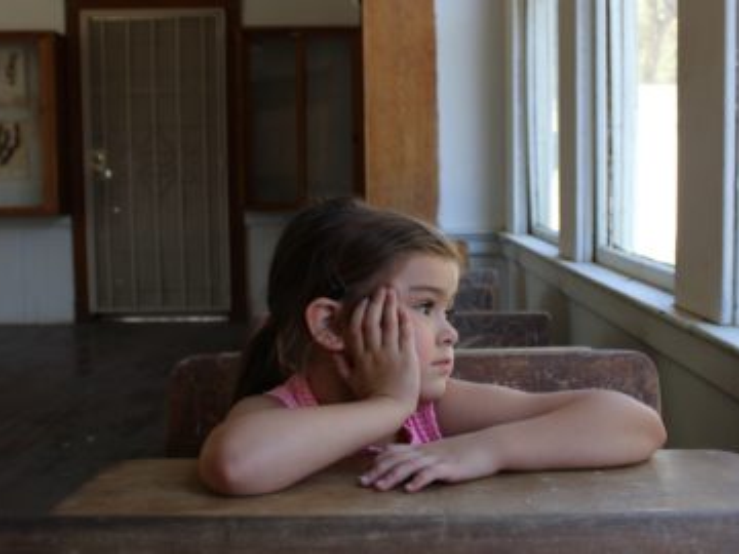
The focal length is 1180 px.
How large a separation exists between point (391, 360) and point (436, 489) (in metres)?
0.20

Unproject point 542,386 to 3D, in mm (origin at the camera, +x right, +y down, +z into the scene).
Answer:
(257, 163, 1734)

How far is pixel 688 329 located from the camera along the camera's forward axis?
78.4 inches

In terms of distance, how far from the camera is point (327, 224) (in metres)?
1.41

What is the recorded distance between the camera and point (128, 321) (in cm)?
933

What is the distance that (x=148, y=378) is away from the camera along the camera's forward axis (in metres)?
6.48

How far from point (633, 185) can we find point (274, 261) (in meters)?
1.96

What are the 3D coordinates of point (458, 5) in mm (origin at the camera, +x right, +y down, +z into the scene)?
(388, -1183, 5110)

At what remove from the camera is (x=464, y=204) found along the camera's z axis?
205 inches

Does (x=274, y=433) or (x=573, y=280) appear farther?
(x=573, y=280)

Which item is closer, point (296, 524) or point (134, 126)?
point (296, 524)

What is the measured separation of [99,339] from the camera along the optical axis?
27.1 feet

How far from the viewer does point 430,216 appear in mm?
4597

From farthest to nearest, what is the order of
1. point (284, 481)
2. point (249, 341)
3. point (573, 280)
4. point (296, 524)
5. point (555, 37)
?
point (555, 37) → point (573, 280) → point (249, 341) → point (284, 481) → point (296, 524)

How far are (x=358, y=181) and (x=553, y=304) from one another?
5.13 meters

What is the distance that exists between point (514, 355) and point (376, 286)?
0.50m

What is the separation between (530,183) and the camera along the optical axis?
4.83 meters

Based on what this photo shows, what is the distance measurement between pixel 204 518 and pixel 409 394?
0.52 m

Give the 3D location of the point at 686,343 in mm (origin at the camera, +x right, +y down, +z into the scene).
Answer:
(556, 117, 2035)

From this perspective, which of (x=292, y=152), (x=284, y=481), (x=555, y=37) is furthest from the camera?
(x=292, y=152)

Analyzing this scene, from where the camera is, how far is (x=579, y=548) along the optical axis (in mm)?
720

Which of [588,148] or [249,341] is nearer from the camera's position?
[249,341]

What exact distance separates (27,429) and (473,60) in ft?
8.14
